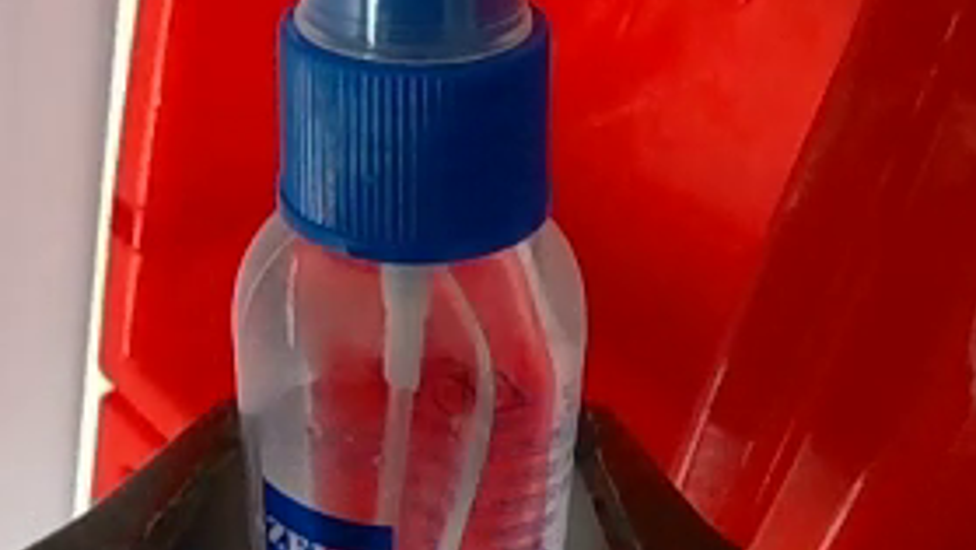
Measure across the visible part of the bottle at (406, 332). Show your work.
Actual span: about 3.1 cm
Edges: (236, 332), (582, 332)
Span in pixels = 582 - 236 = 346 px
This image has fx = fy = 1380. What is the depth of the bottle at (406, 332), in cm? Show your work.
Distance from the camera = focal length * actual span / span in pixels = 1380 * 3.1 / 346 = 12.4 cm
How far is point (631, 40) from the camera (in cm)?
24.2
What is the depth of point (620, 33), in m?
0.242
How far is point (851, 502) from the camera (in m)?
0.146
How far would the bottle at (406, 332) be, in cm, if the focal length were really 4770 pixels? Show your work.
Distance from the camera = focal length * actual span / span in pixels = 4770 * 3.1 / 346 = 42.7 cm
